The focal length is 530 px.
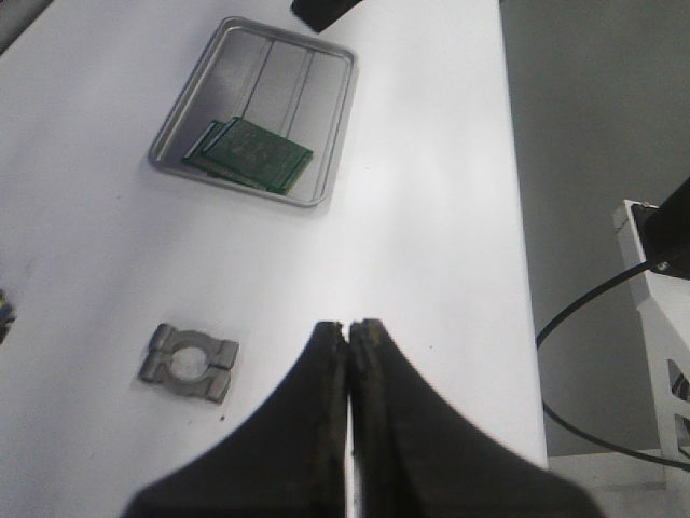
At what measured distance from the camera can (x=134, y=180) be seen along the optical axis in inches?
15.88

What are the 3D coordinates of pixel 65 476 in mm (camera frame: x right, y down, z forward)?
(-146, 125, 280)

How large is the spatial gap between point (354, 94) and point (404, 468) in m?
0.510

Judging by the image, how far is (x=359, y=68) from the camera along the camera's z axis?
0.568 m

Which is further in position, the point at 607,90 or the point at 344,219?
the point at 607,90

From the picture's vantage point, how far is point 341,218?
43.9 centimetres

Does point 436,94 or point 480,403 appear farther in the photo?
point 436,94

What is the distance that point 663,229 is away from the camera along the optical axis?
0.477 metres

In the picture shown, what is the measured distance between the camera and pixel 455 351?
388mm

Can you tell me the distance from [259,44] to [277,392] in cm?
52.0

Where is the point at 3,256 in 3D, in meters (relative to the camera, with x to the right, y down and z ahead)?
(-0.216, 0.012, 0.339)

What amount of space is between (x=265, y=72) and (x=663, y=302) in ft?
1.368

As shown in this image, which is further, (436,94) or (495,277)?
(436,94)

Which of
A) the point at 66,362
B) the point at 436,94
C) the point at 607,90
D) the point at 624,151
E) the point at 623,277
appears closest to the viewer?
the point at 66,362

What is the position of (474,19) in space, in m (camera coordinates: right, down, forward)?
(0.166, -0.279, 0.687)

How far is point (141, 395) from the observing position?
313 mm

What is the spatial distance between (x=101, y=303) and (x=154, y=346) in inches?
1.79

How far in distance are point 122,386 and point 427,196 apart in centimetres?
29.0

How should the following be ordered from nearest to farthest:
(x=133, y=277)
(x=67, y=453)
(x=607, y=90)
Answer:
(x=67, y=453) < (x=133, y=277) < (x=607, y=90)

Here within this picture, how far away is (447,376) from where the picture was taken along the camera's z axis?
37.5 cm

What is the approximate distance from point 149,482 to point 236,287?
0.132 m

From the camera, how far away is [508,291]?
1.416ft

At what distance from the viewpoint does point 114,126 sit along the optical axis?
0.428 meters
